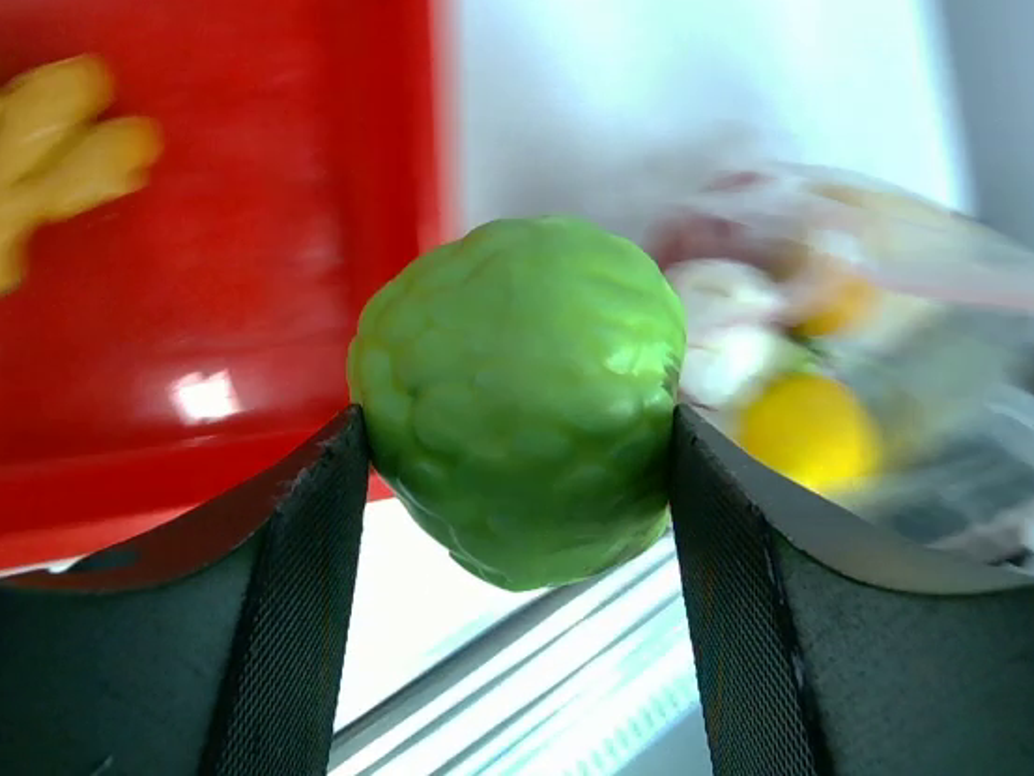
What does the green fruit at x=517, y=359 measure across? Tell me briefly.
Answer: 5.9 centimeters or so.
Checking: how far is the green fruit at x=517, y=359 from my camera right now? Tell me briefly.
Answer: Around 11.7 centimeters.
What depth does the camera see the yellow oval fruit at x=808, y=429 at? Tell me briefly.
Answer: Approximately 33.5 centimeters.
